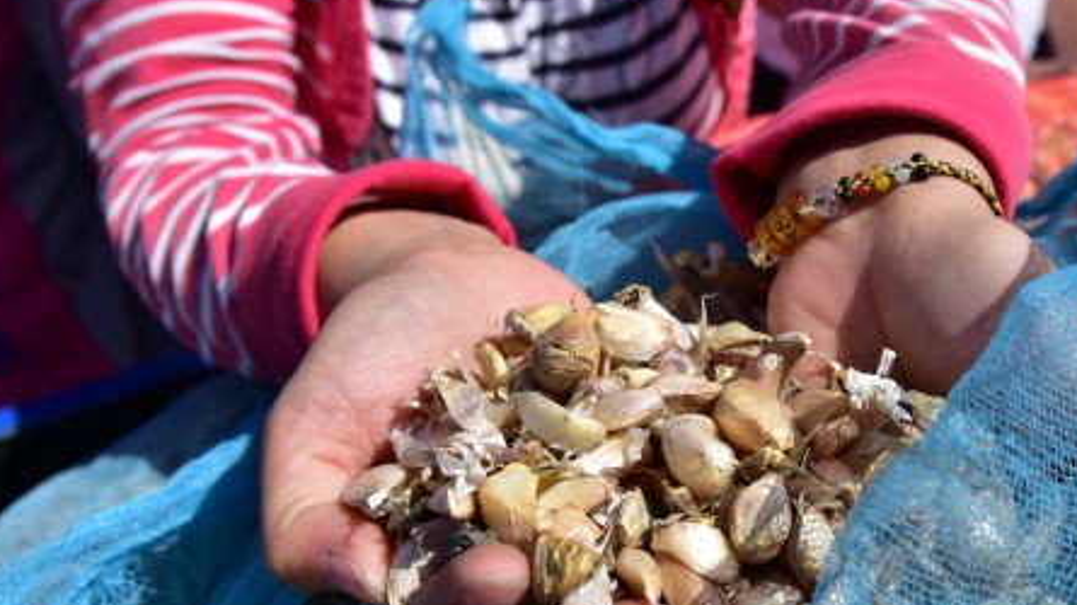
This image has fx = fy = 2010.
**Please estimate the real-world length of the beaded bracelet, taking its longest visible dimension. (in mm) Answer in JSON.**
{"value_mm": 61}

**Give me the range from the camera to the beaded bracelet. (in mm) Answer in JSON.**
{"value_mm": 499}

